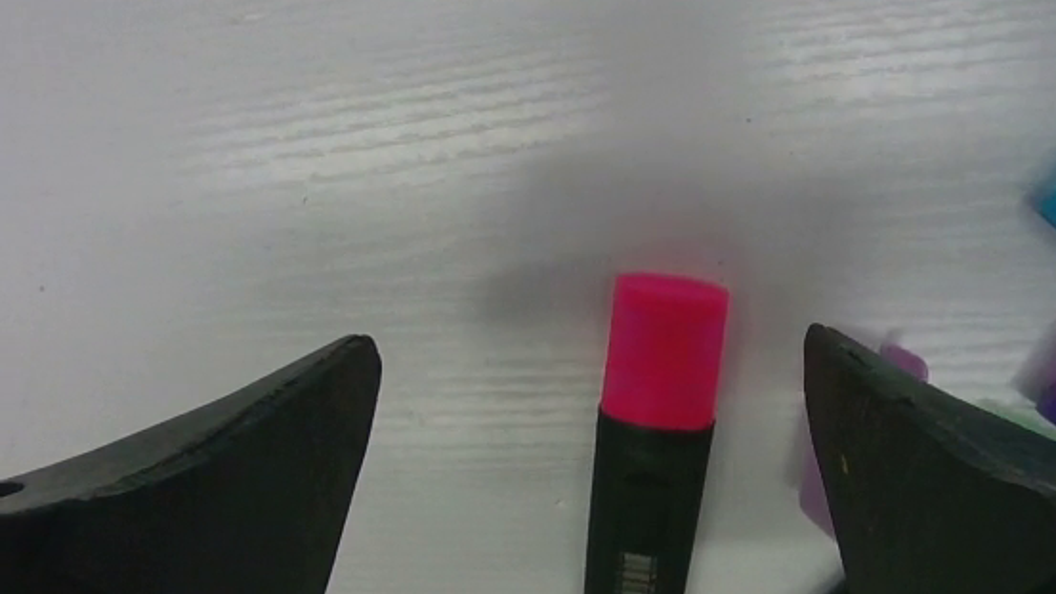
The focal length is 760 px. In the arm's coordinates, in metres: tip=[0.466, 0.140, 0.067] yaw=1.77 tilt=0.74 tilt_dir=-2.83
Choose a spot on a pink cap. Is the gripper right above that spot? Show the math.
Pink cap: at (669, 321)
Spot straight below the gripper: (604, 319)
Error right in the picture ~ 0.015 m
Error up in the picture ~ 0.000 m
Picture right, in the arm's axes = (cos(yaw), sin(yaw)) = (cos(1.77), sin(1.77)) = (-0.198, 0.980)
Picture up, in the arm's axes = (-sin(yaw), cos(yaw)) = (-0.980, -0.198)
Move = error right * picture right + error up * picture up = 0.015 * (-0.198, 0.980) + 0.000 * (-0.980, -0.198) = (-0.003, 0.015) m
Goal = tip + move = (0.466, 0.140) + (-0.003, 0.015) = (0.463, 0.155) m
Distance to move = sqrt((-0.003)**2 + 0.015**2) = 0.015 m
Lined up (within 0.02 m)? 0.015 < 0.02, so yes
